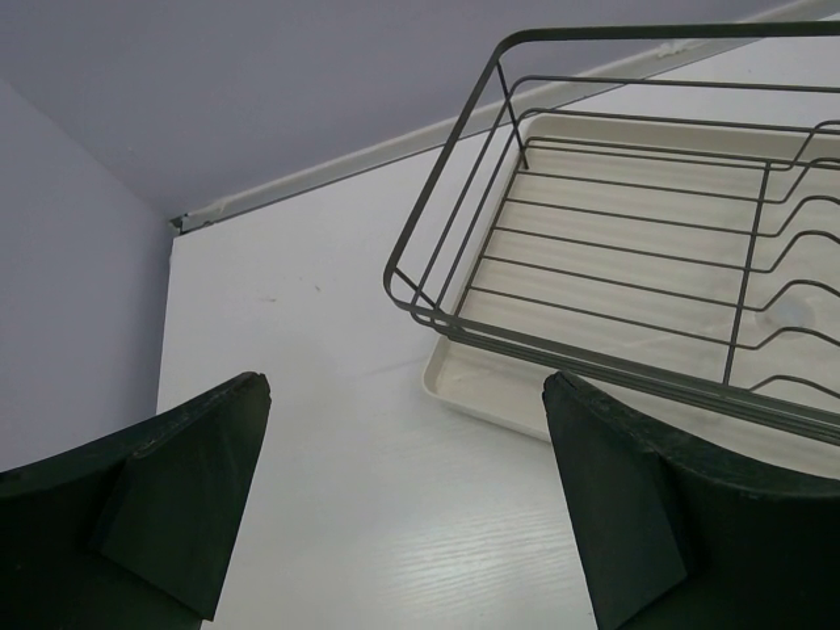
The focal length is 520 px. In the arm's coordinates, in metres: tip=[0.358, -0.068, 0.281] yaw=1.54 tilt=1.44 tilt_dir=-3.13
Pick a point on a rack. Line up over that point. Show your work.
Rack: at (649, 255)
Spot straight below the gripper: (518, 526)
Gap right in the picture ≈ 0.123 m
Gap up in the picture ≈ 0.182 m
Picture right, in the arm's axes = (cos(yaw), sin(yaw)) = (cos(1.54), sin(1.54)) = (0.031, 1.000)
Picture up, in the arm's axes = (-sin(yaw), cos(yaw)) = (-1.000, 0.031)
Move = gap right × picture right + gap up × picture up = 0.123 × (0.031, 1.000) + 0.182 × (-1.000, 0.031) = (-0.178, 0.129) m
Target = tip + move = (0.358, -0.068) + (-0.178, 0.129) = (0.180, 0.061) m
Length of the move = √((-0.178)² + 0.129²) = 0.220 m
Already lined up (within 0.02 m)? 0.220 ≥ 0.02, so no
